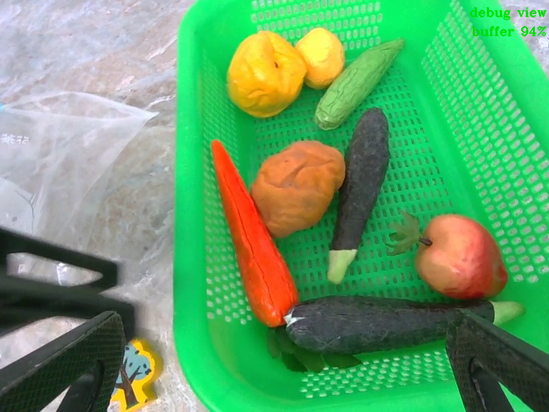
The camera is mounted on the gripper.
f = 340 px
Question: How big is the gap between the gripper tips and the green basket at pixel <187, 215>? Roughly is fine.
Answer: 14 centimetres.

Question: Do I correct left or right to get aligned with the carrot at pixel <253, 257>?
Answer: Left.

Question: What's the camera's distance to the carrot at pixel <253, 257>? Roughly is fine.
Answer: 25 centimetres.

